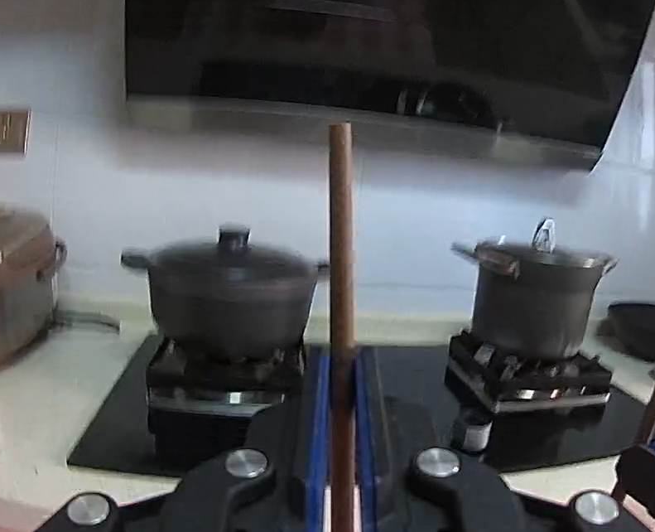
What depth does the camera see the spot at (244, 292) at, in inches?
23.6in
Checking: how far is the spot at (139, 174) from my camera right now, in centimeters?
92.0cm
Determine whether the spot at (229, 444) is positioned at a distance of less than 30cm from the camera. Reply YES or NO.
NO
